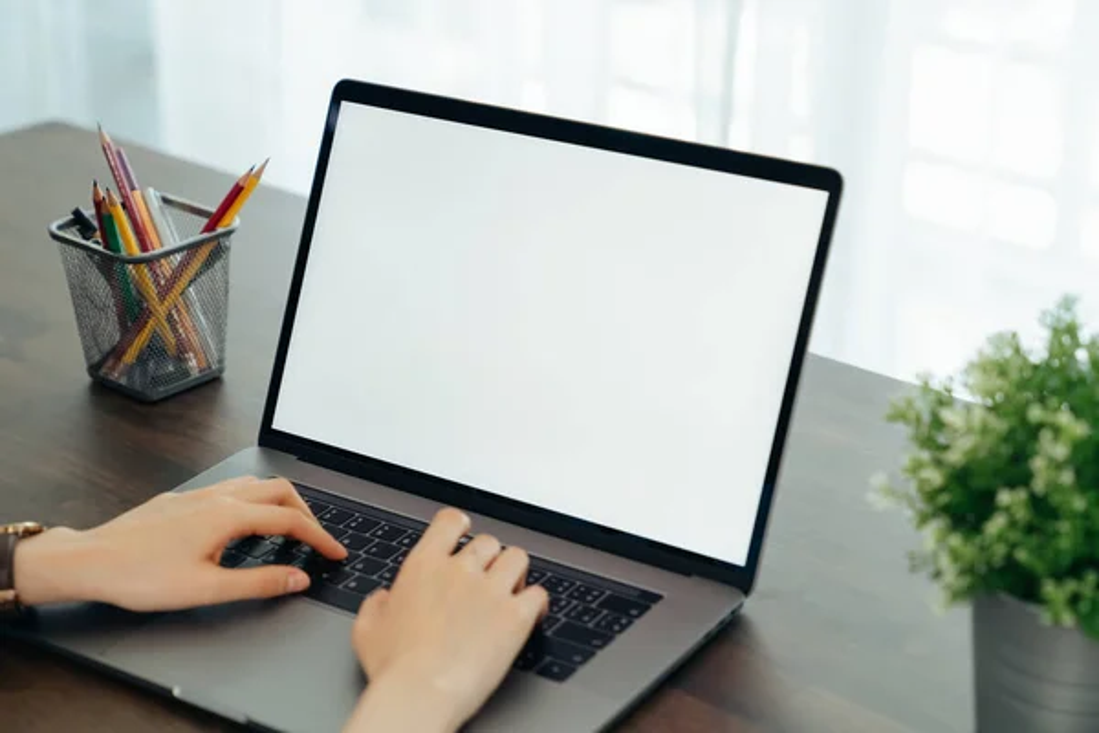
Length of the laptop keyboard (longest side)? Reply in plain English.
I'd put the laptop keyboard at 22 cm.
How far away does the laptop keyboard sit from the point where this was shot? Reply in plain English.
130 cm or so.
